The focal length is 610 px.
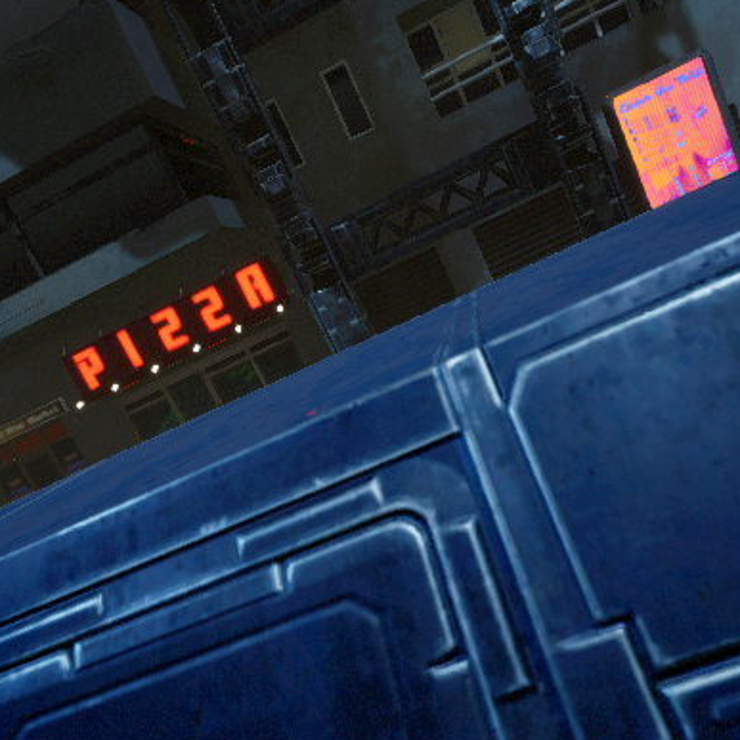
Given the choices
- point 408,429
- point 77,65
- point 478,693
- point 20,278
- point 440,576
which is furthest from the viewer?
point 20,278

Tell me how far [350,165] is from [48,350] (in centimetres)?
756

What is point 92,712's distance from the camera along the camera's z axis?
0.74 m

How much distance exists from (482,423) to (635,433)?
0.17 meters

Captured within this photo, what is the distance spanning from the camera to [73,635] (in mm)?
799

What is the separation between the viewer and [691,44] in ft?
34.9

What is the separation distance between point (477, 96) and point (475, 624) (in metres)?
13.2

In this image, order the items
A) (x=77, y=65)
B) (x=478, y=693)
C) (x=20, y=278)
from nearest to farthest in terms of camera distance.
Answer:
(x=478, y=693), (x=77, y=65), (x=20, y=278)

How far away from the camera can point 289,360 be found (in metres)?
13.3

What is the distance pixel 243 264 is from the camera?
12699 mm

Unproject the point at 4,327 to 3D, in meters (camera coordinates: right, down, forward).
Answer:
(-5.80, -0.64, 10.44)

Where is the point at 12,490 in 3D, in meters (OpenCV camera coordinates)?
(-8.14, 2.82, 14.74)

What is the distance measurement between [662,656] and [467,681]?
0.19 meters

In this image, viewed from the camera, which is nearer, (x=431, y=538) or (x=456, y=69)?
(x=431, y=538)

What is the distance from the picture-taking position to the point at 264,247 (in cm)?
1255

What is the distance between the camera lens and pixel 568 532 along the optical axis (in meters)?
0.61

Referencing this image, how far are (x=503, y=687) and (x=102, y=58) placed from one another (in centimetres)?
1074

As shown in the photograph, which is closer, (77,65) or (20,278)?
(77,65)

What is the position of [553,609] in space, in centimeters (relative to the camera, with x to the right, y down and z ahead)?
(18, 24, 59)

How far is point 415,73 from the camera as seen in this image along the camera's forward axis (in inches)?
453

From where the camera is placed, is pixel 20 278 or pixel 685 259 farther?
pixel 20 278

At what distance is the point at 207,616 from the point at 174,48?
484 inches

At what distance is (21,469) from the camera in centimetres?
1458
